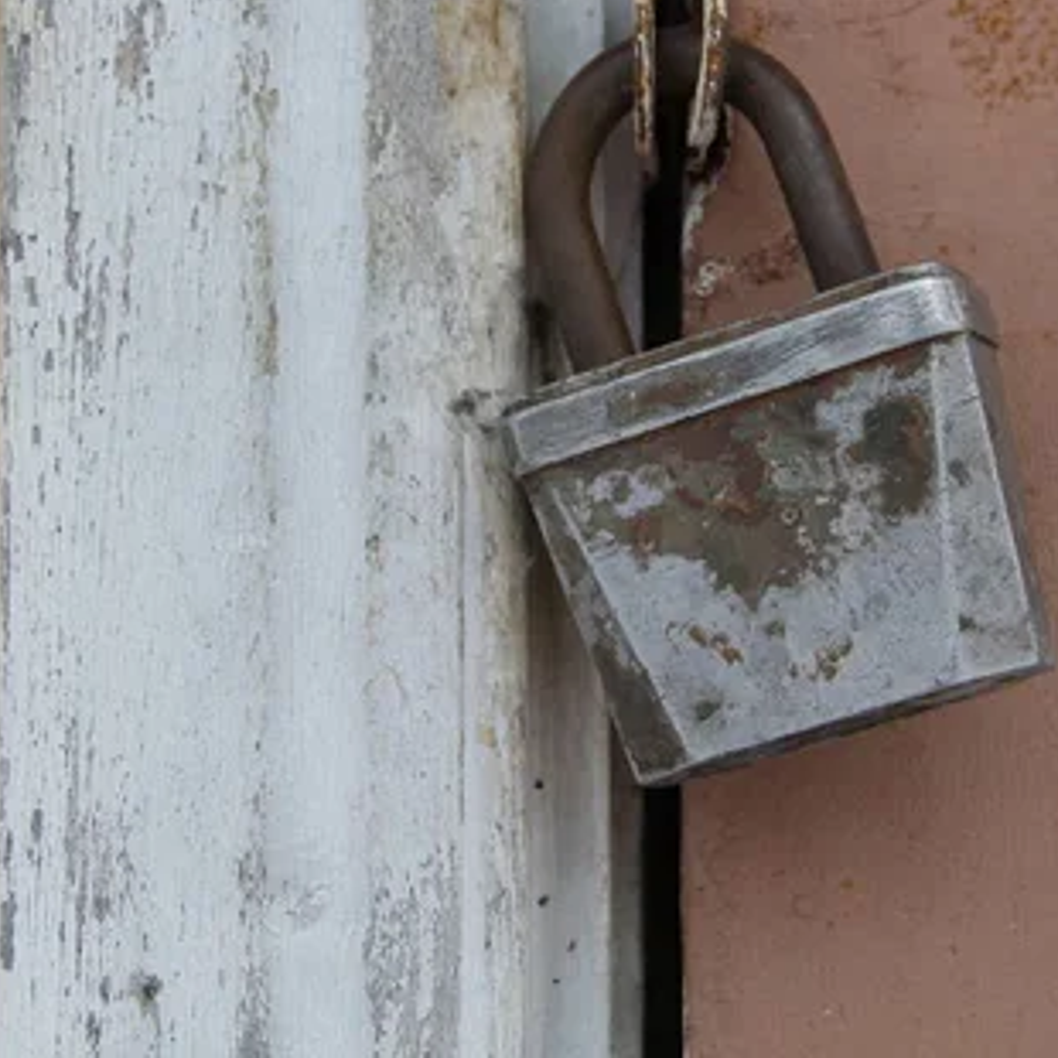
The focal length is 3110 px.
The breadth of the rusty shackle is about 2.1 inches.
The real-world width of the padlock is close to 3.1 inches.
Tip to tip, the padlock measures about 4.7 inches.
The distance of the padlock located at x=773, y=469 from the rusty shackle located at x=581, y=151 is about 2.8 inches.
